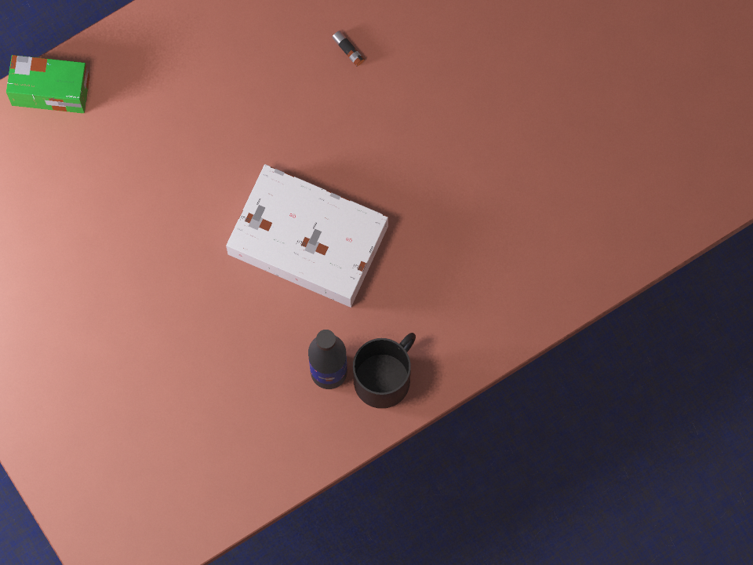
Verify: pixel (21, 51) has smaller depth from the camera than the bottle at (328, 360). Reply YES or NO.
NO.
How far is pixel (221, 315) from where the picture was taken? (Unit: m)
Approximately 4.49 m.
What's the depth of the mug at (383, 371) in this frame? (Unit: m)
Approximately 4.46 m.
is the box at (307, 235) closer than 2 m to the camera
Reply YES or NO.
NO.
Distance of pixel (591, 486) from the lens? (Unit: m)
Approximately 5.34 m.
